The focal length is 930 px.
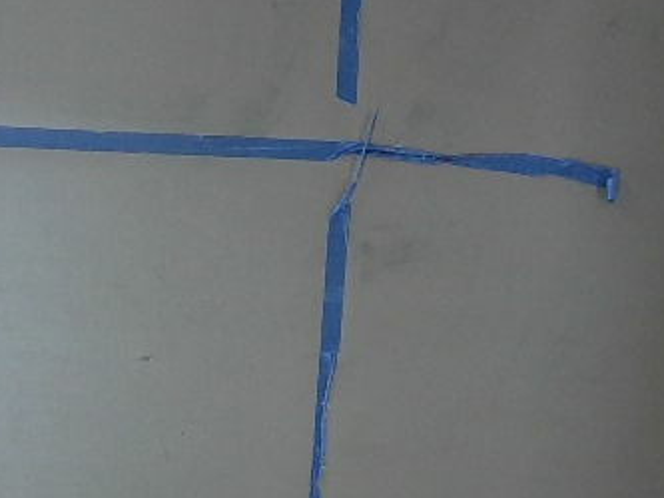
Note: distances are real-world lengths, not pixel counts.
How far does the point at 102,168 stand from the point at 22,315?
86mm

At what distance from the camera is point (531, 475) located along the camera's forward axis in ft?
1.62

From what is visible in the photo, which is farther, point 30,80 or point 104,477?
point 104,477

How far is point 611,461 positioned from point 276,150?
0.783ft

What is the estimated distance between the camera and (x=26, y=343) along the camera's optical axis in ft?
1.51

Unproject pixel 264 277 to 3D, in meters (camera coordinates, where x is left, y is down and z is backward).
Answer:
(0.034, 0.015, -0.464)

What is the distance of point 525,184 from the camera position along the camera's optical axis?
1.530ft

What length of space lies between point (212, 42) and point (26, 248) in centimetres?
13.7

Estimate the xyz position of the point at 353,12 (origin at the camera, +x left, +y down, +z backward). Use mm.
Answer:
(-10, -113, -444)

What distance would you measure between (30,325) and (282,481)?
0.502 ft

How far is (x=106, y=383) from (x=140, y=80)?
0.15 m

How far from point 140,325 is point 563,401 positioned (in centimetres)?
22.0

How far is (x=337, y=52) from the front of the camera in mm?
447

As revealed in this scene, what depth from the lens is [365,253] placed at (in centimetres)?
46.6

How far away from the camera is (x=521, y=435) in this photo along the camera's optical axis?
49.0 cm

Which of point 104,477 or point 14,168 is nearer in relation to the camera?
point 14,168

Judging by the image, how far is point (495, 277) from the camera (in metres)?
0.47

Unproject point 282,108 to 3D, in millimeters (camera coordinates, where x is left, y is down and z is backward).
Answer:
(24, -68, -449)

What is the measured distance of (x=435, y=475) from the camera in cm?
49.1

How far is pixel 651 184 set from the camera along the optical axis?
472 millimetres

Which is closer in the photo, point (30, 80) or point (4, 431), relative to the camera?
point (30, 80)
